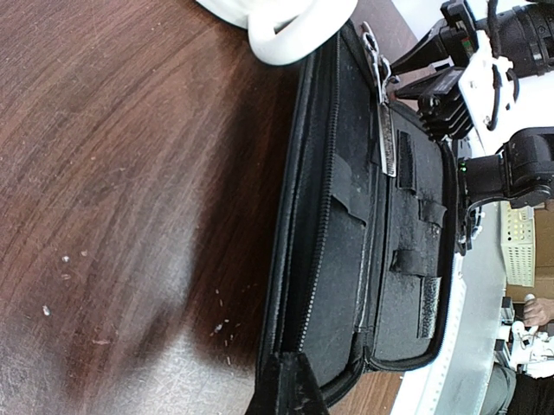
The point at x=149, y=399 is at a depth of 0.099m.
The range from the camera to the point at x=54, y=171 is 0.085m.
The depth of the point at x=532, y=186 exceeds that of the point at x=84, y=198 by 0.154m.
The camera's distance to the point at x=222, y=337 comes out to 0.125m.
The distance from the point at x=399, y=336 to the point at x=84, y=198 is 0.217m.
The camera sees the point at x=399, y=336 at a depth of 0.196m.
